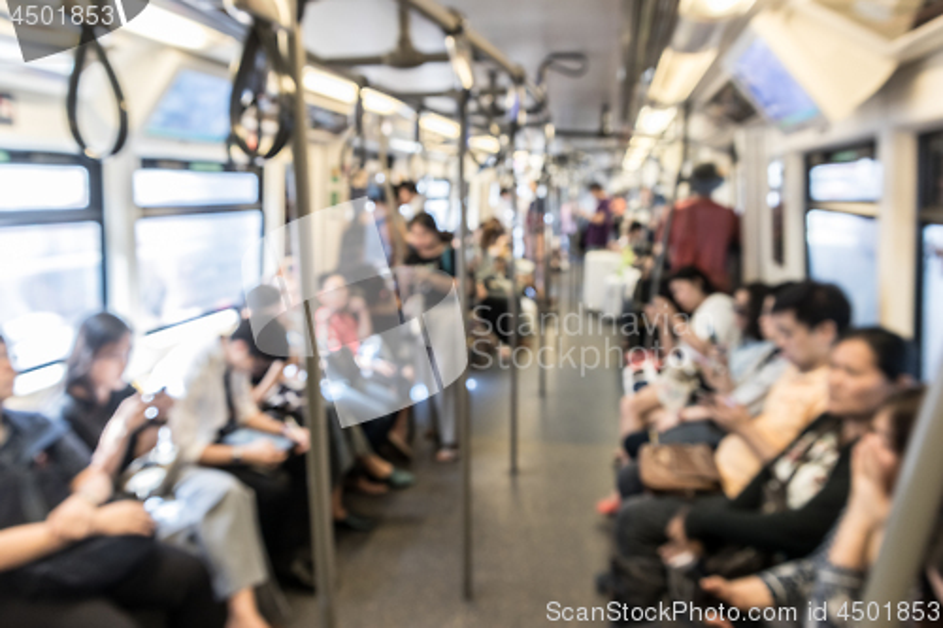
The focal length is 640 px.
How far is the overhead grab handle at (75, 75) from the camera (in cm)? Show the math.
Endpoints: (82, 25), (103, 155)
Actual span ≈ 22.2 cm
Span in pixels = √((103 − 82)² + (155 − 25)²) = 132 px
Depth = focal length × actual span / span in pixels = 640 × 22.2 / 132 = 107.6 cm
